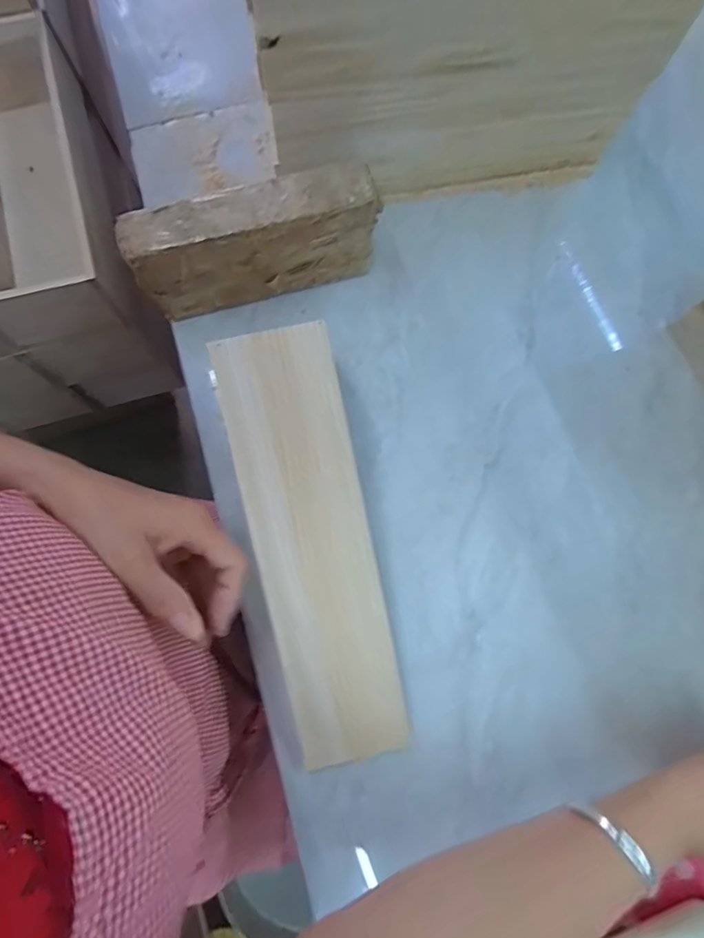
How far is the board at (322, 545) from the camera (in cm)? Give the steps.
Edge pixels: (264, 332), (359, 761)
Actual size ≈ 33.7 cm
Size in the image = sqrt((359 - 264)^2 + (761 - 332)^2) = 439 px
Focal length ≈ 480 px
Distance from the camera = focal length * actual size / size in the image = 480 * 33.7 / 439 = 36.8 cm
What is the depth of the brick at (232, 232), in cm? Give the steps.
Edge pixels: (129, 268), (382, 205)
Actual size ≈ 23.4 cm
Size in the image = sqrt((382 - 129)^2 + (268 - 205)^2) = 261 px
Distance from the camera = focal length * actual size / size in the image = 480 * 23.4 / 261 = 43.0 cm
